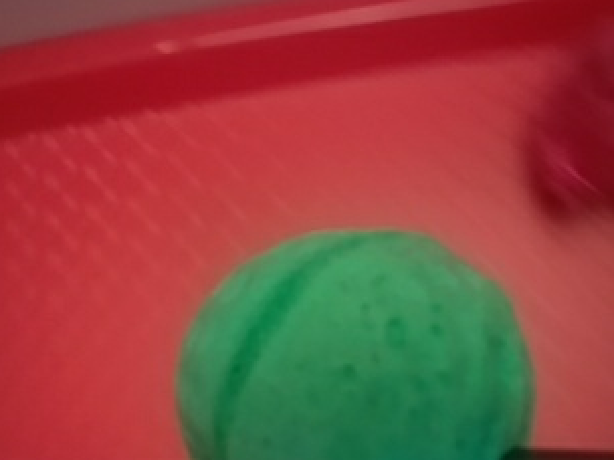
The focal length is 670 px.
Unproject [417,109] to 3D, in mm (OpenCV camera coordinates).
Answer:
(31, -34, 190)

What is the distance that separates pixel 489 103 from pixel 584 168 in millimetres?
37

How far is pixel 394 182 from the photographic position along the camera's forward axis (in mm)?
185

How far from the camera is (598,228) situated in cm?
17.6

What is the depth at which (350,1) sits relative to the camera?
190 mm

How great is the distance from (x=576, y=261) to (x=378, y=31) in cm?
8.3

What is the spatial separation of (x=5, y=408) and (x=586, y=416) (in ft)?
0.509

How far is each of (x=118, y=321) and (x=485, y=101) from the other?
119 millimetres

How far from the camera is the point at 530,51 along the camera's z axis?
0.191 meters

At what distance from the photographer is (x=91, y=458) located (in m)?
0.175

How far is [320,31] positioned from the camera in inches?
7.38

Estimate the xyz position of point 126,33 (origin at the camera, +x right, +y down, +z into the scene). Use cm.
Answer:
(-5.2, -5.6, 19.6)

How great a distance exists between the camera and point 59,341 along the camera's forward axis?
0.184 metres

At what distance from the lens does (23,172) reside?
0.651ft

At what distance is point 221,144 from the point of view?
194mm

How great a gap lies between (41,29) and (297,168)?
0.272ft

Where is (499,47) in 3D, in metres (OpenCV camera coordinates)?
(0.055, -0.052, 0.190)

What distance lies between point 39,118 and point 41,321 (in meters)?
0.060
